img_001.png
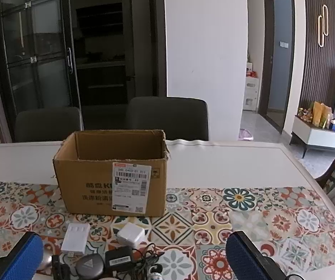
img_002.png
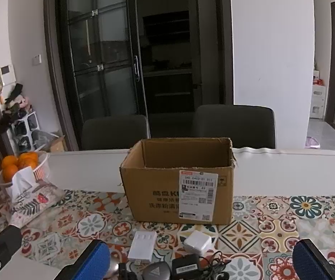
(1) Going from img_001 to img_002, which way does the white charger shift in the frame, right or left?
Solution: Right
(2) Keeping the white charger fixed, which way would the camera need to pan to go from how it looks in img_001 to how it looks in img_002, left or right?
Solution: Left
